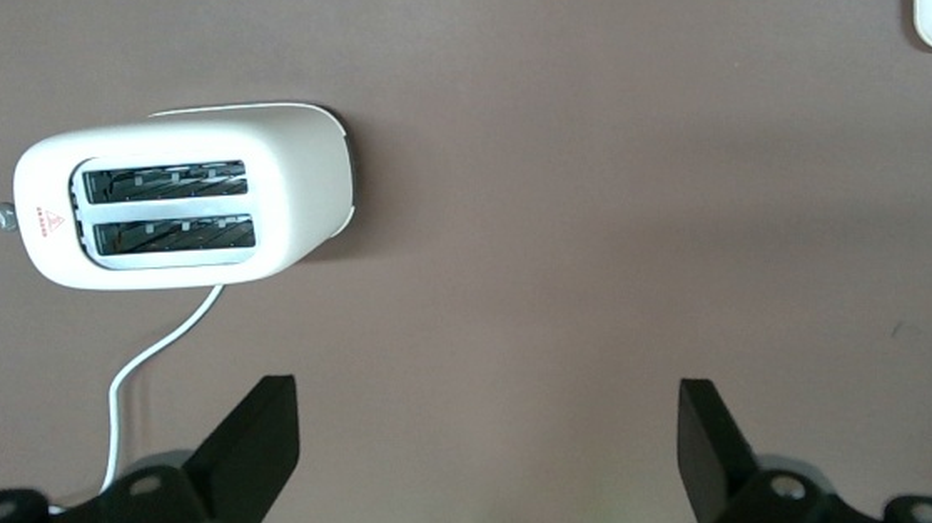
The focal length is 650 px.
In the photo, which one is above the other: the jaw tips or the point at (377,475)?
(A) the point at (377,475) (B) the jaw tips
(B) the jaw tips
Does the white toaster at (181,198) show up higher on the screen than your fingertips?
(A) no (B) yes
(B) yes
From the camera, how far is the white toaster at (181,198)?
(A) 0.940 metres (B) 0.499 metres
(B) 0.499 metres
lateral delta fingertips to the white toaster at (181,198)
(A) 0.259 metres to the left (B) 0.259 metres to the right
(A) 0.259 metres to the left
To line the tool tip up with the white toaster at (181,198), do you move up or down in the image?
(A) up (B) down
(A) up
